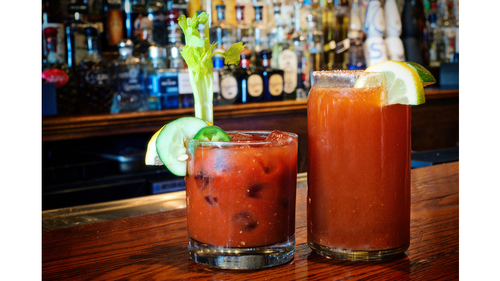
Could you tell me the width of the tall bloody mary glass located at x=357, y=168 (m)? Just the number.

0.072

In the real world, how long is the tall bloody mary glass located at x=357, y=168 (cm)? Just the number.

13.3

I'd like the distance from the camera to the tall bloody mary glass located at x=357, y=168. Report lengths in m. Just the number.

0.532

